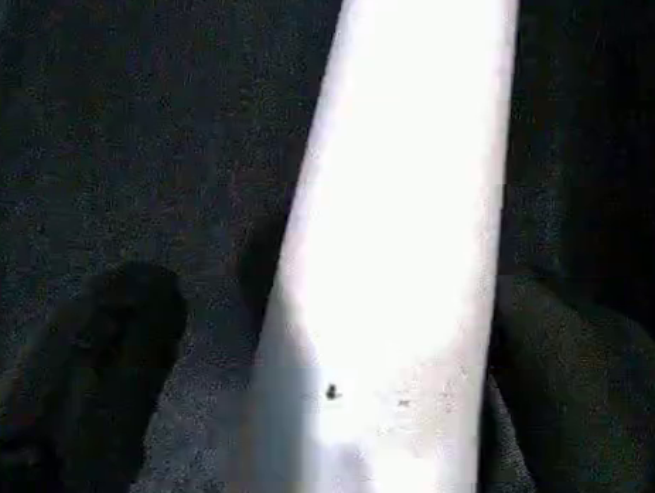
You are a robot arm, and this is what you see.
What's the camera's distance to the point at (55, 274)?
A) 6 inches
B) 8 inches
A)

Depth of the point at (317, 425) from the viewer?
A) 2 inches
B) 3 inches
B)

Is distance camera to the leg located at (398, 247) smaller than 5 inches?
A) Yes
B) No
A)

